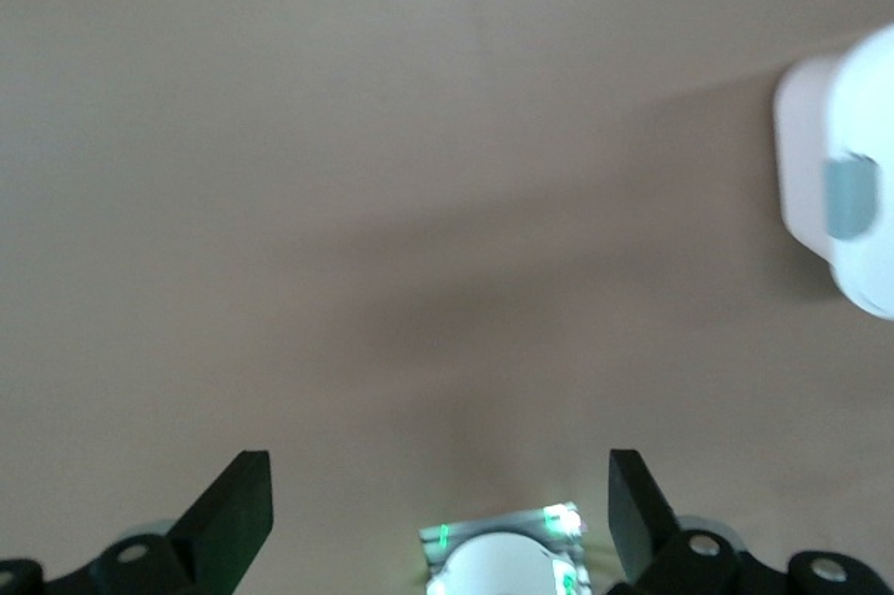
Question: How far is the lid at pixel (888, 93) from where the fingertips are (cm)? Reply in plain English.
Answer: 43.6 centimetres, roughly.

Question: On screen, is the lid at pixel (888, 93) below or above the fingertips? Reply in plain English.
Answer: In the picture, the lid at pixel (888, 93) is above the fingertips.

